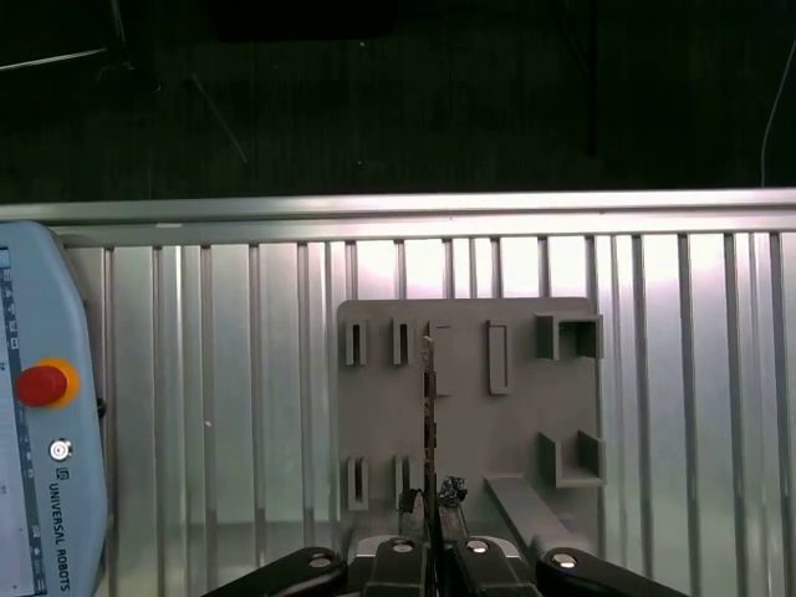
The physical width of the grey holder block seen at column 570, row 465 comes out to 4.7 cm.
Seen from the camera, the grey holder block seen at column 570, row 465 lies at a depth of 38.9 cm.
